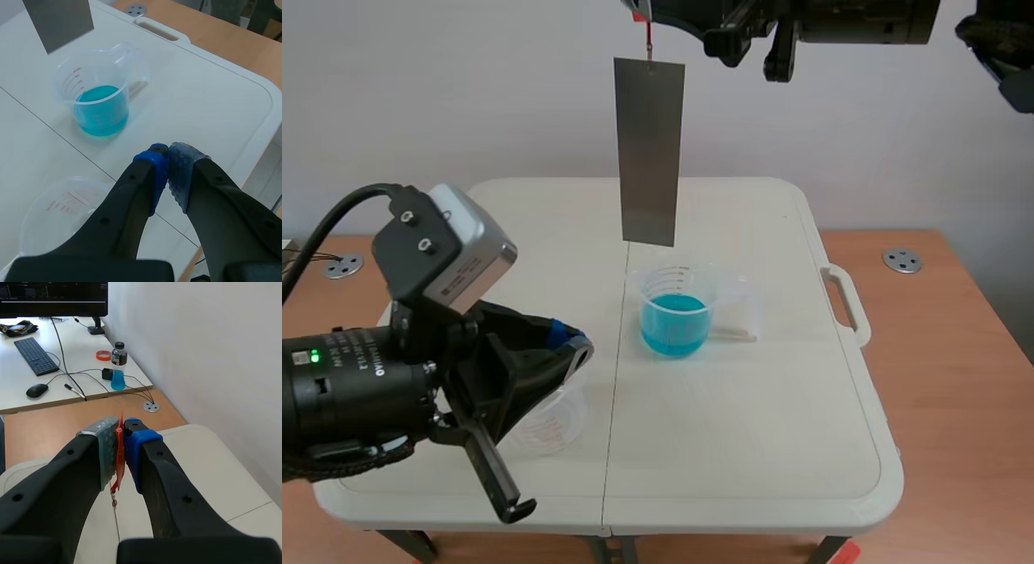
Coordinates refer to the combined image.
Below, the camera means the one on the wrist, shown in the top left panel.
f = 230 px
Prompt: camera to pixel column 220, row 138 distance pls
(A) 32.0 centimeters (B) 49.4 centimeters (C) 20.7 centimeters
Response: A

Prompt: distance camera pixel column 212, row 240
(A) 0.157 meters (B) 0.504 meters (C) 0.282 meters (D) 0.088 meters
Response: D

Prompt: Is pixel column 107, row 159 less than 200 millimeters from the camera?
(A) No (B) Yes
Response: A

